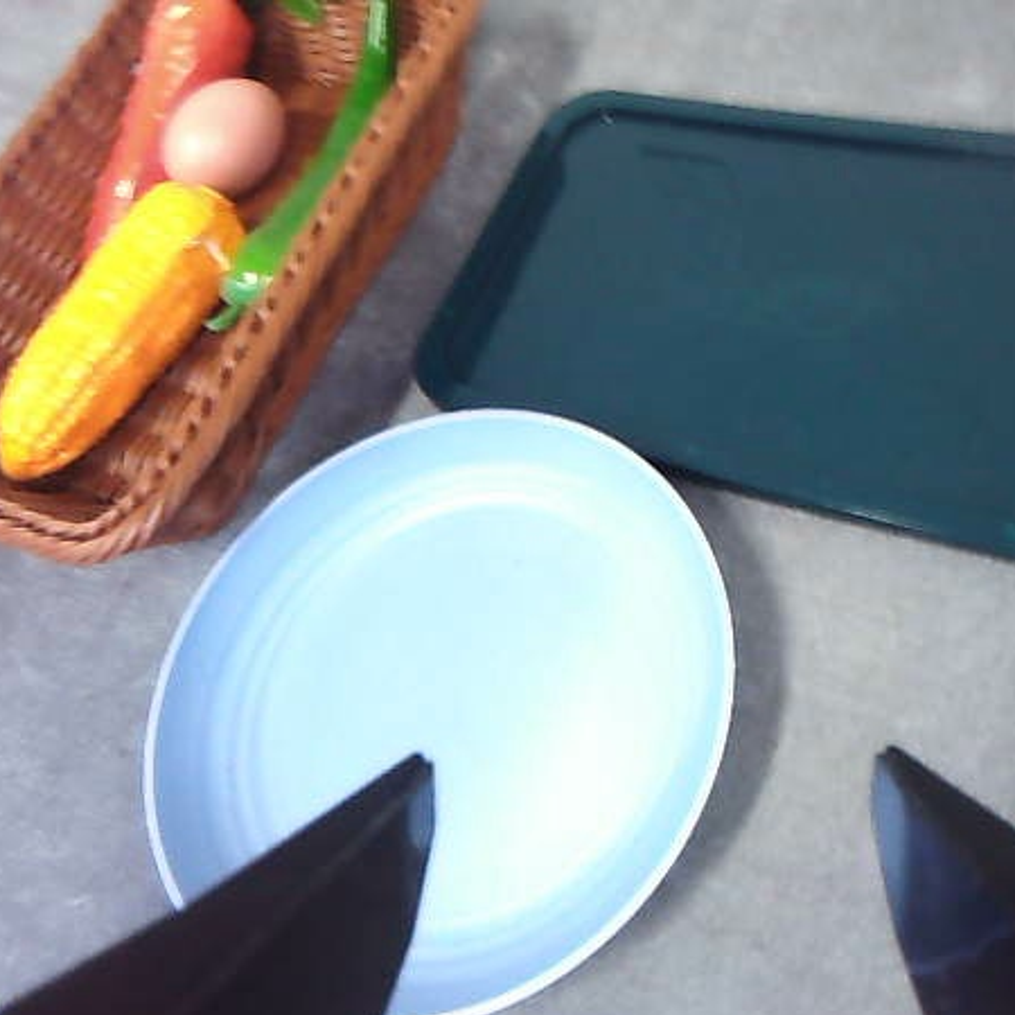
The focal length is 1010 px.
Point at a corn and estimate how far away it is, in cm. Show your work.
Location: (134, 305)
Endpoints: (8, 475), (219, 194)
Apparent size = √((219 − 8)² + (475 − 194)²) = 351 px
Real size ≈ 13.6 cm
Distance = focal length × real size ÷ apparent size = 1010 × 13.6 ÷ 351 = 39.1 cm
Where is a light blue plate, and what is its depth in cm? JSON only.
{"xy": [486, 592], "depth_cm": 35.8}
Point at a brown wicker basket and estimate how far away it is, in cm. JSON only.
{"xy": [174, 468], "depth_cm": 33.6}
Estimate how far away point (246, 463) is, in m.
0.389
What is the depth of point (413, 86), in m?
0.389
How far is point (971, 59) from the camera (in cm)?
40.0
